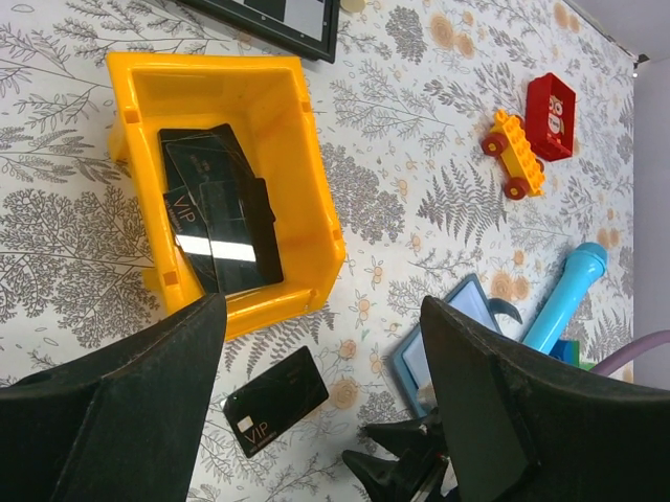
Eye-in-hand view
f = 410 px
1. How far ahead of your fingertips is the yellow bin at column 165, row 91, counting only the way the gripper faces?
a. 16.0 cm
b. 8.5 cm
a
2. How far is the black credit card at column 262, row 410 from my fingertips?
a. 37.7 cm
b. 12.1 cm
c. 21.4 cm
c
3. Would the hand remain short of the dark glossy card at column 186, row 224 following a 6 cm forward move along its axis?
a. Yes
b. No
a
